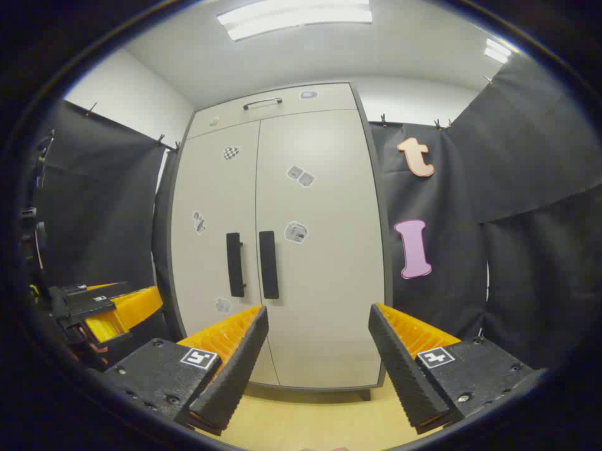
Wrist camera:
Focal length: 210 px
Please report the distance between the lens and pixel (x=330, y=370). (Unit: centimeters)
approximately 34.0 cm
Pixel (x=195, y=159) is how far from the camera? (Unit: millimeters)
approximately 479 mm
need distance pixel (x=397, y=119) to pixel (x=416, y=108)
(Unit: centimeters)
approximately 23.8 cm
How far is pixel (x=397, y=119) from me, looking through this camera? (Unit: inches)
approximately 40.5 in
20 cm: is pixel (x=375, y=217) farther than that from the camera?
yes
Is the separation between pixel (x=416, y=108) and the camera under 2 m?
yes
